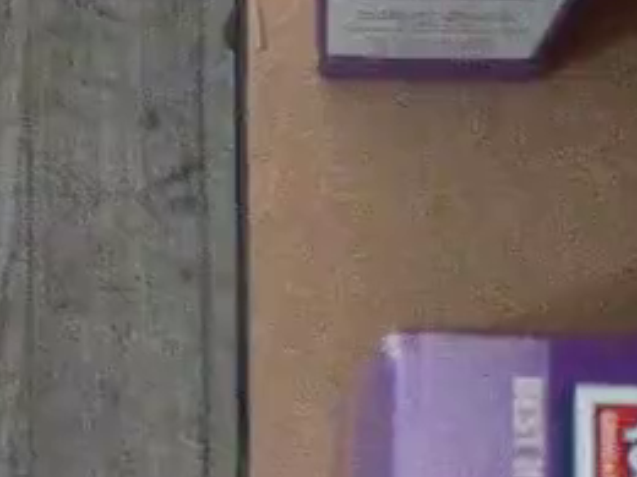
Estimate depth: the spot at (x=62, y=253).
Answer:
40 centimetres
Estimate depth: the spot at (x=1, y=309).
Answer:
39 centimetres
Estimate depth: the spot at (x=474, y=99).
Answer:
33 centimetres
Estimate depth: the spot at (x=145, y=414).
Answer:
39 centimetres
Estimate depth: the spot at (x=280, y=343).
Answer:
32 centimetres
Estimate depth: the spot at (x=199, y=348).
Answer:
39 centimetres
